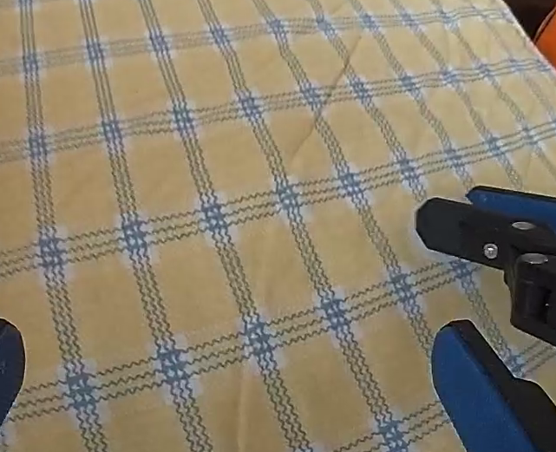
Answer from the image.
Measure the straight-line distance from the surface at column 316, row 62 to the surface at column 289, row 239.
0.095 m.
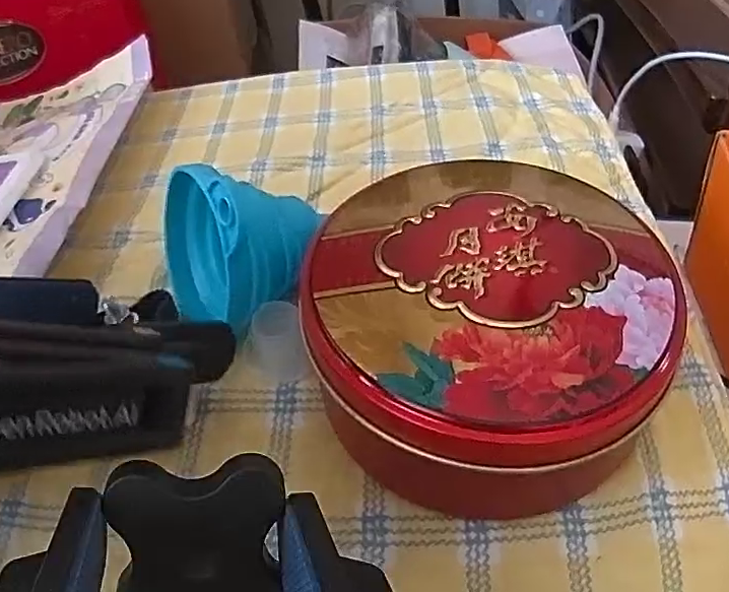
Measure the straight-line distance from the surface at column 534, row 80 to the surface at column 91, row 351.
0.307 m.
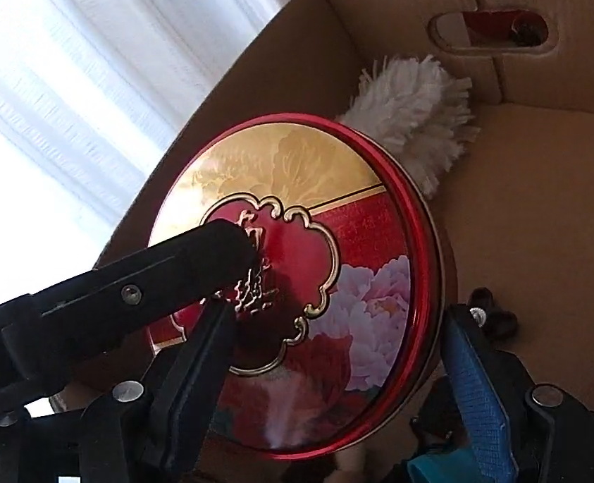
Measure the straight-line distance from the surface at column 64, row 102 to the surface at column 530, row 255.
0.340 m.
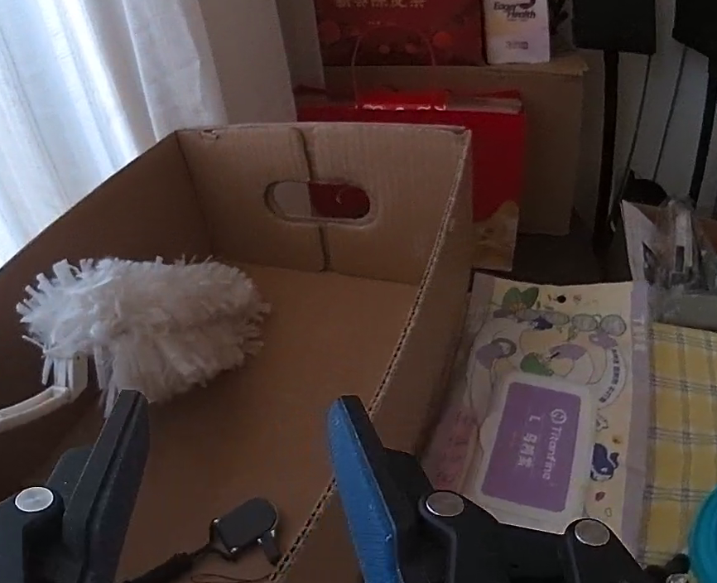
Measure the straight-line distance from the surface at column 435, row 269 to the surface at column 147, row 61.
0.292 m.
